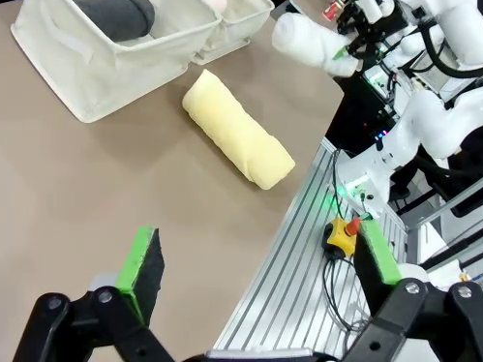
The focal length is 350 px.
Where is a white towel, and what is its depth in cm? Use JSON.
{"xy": [305, 43], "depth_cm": 63.6}
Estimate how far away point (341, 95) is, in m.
1.152
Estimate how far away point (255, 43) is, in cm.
95.1
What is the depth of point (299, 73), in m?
1.025
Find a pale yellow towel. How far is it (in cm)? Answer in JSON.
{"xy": [235, 130], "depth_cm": 56.0}
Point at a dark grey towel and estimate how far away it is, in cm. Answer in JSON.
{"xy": [114, 12], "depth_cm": 50.7}
